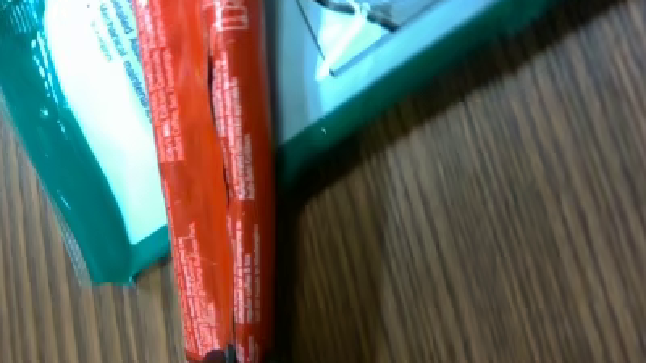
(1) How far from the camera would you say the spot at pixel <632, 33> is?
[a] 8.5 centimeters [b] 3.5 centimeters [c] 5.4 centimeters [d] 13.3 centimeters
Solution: a
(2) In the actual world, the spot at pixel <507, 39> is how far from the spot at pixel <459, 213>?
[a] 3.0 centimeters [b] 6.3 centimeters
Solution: a
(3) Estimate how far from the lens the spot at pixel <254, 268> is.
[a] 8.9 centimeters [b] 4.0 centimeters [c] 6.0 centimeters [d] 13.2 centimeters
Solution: a
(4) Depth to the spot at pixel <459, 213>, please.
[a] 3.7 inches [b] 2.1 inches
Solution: a
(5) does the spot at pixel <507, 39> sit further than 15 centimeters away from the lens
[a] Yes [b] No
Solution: b
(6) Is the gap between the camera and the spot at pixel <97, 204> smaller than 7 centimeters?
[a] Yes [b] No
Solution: b
